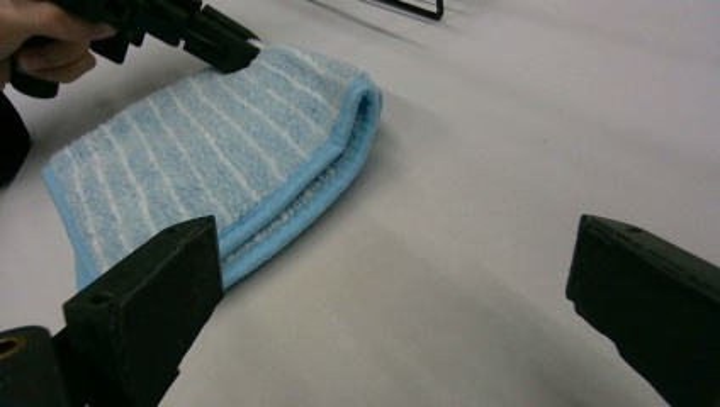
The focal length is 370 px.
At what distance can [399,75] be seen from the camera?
0.21 m

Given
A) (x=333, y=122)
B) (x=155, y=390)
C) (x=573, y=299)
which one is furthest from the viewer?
(x=333, y=122)

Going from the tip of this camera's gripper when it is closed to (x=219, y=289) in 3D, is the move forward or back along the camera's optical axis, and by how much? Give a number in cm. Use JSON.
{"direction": "back", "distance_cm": 2.4}

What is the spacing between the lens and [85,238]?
166 millimetres

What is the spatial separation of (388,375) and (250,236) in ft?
0.25

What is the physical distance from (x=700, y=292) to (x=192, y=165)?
7.19 inches

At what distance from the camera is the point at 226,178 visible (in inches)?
6.49

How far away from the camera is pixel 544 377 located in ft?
0.37

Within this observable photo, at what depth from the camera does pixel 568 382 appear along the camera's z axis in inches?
4.34

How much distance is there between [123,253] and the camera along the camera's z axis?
153 millimetres

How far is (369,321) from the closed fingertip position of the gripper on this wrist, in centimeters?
4.4

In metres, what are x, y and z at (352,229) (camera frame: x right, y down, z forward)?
(-0.003, 0.012, 0.160)

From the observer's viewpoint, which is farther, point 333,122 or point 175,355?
point 333,122

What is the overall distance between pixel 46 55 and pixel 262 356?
0.715 ft

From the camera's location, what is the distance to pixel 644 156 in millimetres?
147

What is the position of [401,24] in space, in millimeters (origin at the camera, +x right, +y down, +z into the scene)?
(28, -119, 244)

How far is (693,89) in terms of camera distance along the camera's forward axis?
0.16m

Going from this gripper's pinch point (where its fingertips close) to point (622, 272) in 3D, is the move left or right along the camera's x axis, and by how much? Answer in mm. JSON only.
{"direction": "right", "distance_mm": 45}

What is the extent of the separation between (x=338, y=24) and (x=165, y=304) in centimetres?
24.4

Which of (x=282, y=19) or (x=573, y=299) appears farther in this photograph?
(x=282, y=19)

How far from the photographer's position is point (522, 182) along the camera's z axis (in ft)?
0.50

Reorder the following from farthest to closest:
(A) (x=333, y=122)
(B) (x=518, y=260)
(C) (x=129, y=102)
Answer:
1. (C) (x=129, y=102)
2. (A) (x=333, y=122)
3. (B) (x=518, y=260)

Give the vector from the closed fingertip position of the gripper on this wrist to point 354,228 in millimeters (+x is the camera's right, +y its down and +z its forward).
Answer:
(-11, 4, 48)

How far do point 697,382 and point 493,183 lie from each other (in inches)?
3.98

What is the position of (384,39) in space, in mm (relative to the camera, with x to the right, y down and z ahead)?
(16, -106, 238)

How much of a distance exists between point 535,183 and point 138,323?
0.14 metres
